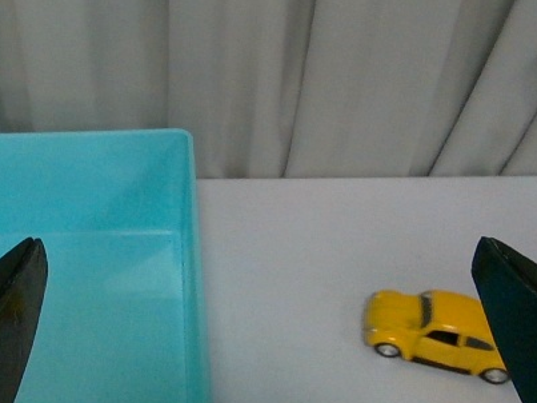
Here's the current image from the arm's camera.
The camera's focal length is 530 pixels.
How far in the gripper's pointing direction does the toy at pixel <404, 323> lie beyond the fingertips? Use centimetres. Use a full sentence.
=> Ignoring sideways offset, the toy at pixel <404, 323> is ahead of the fingertips along the tool axis by 17.2 centimeters.
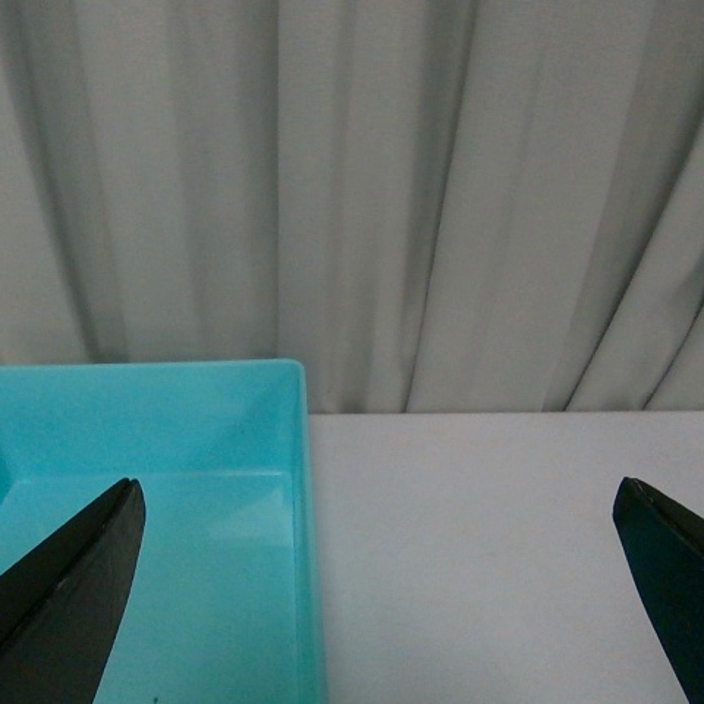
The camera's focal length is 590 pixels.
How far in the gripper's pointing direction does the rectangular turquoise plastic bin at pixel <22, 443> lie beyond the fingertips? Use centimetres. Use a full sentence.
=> Ignoring sideways offset, the rectangular turquoise plastic bin at pixel <22, 443> is ahead of the fingertips along the tool axis by 27.6 centimeters.
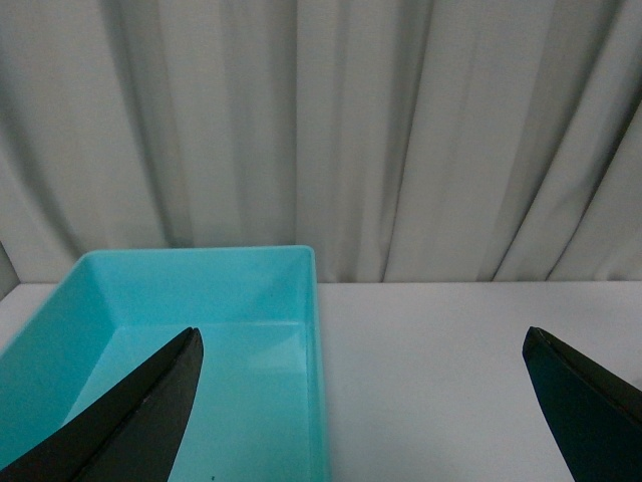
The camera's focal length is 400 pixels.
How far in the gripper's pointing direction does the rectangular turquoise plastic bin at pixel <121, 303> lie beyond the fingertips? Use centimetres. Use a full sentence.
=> Ignoring sideways offset, the rectangular turquoise plastic bin at pixel <121, 303> is ahead of the fingertips along the tool axis by 27.8 centimeters.
